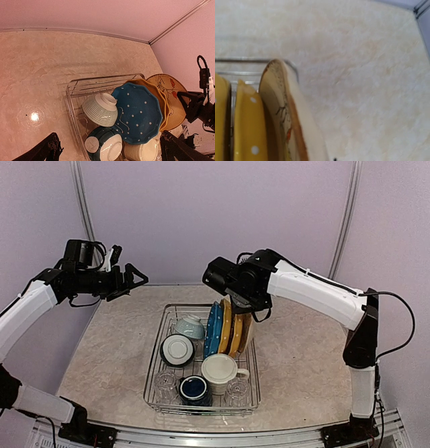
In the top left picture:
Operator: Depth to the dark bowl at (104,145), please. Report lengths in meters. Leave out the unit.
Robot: 0.248
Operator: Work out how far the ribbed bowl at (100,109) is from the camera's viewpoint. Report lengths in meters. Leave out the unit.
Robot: 0.294
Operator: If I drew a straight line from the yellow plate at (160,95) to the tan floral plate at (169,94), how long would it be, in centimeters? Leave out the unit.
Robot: 7.2
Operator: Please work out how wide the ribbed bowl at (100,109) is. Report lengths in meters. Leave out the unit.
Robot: 0.090
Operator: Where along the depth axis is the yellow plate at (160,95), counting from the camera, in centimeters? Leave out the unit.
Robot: 30.8
